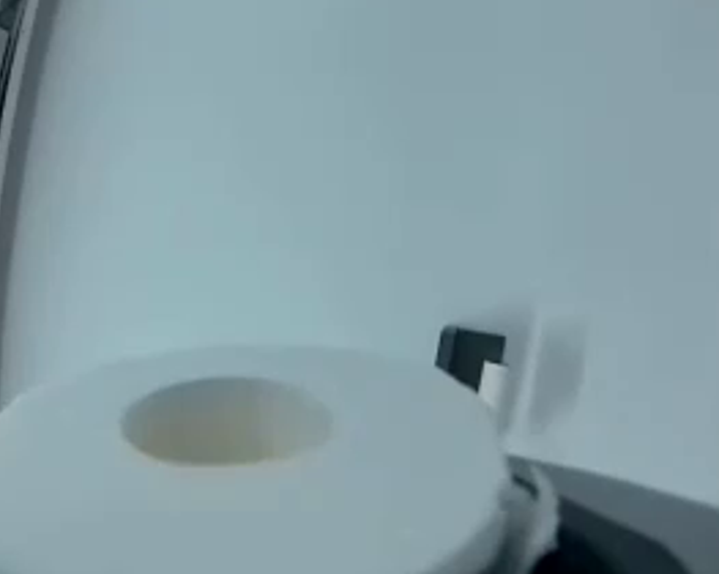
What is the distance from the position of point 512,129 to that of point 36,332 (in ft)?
4.76

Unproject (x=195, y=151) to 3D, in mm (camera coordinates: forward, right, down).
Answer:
(902, -385, -328)

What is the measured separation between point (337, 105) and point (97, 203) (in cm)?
75.4

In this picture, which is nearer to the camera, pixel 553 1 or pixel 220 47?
pixel 553 1

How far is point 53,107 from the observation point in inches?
43.00

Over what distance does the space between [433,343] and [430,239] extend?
0.598 feet

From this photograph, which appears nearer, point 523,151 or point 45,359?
point 523,151

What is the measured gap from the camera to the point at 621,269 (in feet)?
2.18

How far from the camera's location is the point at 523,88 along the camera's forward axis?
704 millimetres

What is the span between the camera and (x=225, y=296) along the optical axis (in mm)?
873

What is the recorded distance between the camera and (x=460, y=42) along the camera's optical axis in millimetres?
732

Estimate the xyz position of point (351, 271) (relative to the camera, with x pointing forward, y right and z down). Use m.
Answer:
(0.793, -0.014, -0.028)

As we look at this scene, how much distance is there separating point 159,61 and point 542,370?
1.16 m

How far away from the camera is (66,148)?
41.65 inches

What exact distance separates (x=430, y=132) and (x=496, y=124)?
0.12 metres

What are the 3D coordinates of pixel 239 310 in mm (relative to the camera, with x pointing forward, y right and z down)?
(862, -255, 53)

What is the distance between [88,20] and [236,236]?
3.482 feet

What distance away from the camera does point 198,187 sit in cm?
89.8

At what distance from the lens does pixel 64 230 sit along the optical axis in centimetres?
105.4

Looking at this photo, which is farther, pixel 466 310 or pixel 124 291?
pixel 124 291

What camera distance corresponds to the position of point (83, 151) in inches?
40.69
